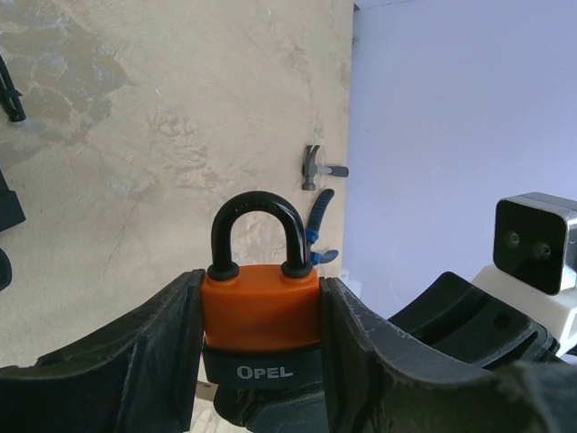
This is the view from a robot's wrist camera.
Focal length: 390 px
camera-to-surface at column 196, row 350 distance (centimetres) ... 12
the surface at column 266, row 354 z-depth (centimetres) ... 13
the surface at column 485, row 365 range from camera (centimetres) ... 16
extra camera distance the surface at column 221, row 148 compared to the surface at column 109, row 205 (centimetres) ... 11
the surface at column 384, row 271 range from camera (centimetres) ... 73
